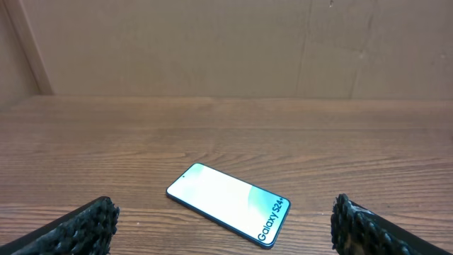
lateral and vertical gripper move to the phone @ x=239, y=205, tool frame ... 2 centimeters right, 15 centimeters down
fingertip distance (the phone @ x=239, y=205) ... 21 centimeters
